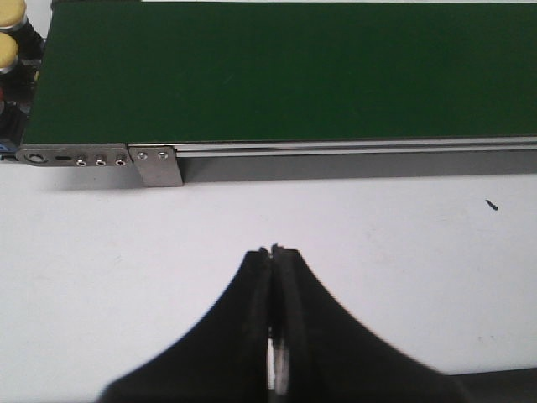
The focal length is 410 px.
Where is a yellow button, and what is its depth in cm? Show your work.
Pixel: (8, 45)
Edge pixels: (8, 35), (8, 66)
Span in the image = 66 − 35 = 31 px
Actual span ≈ 2.7 cm
Depth = focal length × actual span ÷ span in the image = 410 × 2.7 ÷ 31 = 35.7 cm
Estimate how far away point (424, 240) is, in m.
0.364
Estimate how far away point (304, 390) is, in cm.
6.3
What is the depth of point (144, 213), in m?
0.360
